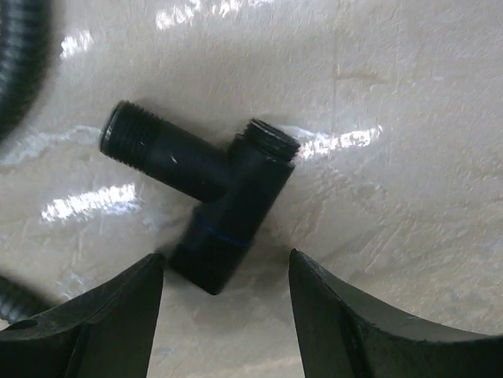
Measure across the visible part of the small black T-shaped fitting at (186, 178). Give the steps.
Physical size ≈ 6.5 cm
Edges: (102, 131), (262, 221)
Size in the image = √((262 - 102)² + (221 - 131)²) = 184 px
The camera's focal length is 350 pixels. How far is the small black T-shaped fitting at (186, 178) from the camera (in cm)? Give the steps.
Depth = focal length × physical size / size in the image = 350 × 6.5 / 184 = 12.4 cm
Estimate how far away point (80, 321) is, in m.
0.075
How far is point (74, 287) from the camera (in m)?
0.155
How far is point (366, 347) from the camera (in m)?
0.066
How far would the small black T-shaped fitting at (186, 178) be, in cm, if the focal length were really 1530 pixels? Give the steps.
Depth = focal length × physical size / size in the image = 1530 × 6.5 / 184 = 54.0 cm
